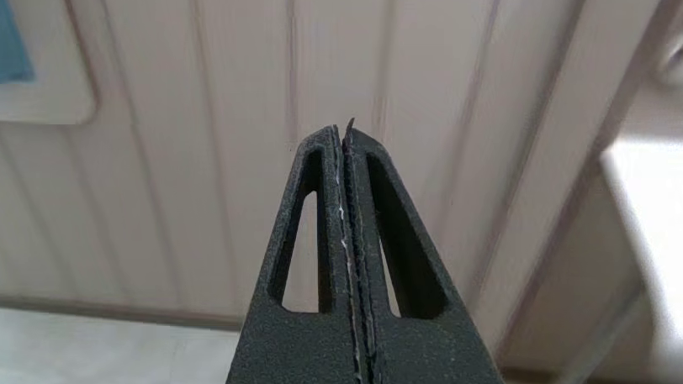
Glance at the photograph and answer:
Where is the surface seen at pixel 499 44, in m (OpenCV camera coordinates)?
(0.187, -0.177, 0.658)

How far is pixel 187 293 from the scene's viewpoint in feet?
3.496

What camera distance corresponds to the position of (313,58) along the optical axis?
2.233 feet

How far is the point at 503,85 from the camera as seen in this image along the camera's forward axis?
27.42 inches

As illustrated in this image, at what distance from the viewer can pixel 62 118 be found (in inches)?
29.08

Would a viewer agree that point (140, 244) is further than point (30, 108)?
Yes

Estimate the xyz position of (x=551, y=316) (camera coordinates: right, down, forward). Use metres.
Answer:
(0.359, 0.214, 0.978)

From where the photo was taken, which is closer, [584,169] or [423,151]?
[584,169]

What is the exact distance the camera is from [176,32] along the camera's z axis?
2.163 ft

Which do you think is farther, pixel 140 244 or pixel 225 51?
pixel 140 244

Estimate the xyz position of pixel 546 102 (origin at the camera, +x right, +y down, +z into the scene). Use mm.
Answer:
(259, -115, 709)

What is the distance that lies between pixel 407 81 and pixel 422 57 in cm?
3.9

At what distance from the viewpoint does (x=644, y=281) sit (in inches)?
18.47

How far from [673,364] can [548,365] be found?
72.4 cm

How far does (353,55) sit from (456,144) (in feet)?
0.653

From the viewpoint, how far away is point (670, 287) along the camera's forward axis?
0.431 metres

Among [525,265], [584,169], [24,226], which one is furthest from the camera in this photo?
[24,226]

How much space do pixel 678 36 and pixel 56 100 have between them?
2.457ft

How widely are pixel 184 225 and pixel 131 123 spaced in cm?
22.4

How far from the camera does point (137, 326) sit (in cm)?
111.8

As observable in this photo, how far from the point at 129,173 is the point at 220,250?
221 millimetres

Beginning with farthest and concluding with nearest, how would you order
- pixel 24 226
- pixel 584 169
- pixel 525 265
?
pixel 24 226 → pixel 525 265 → pixel 584 169

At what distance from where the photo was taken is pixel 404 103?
2.379 feet
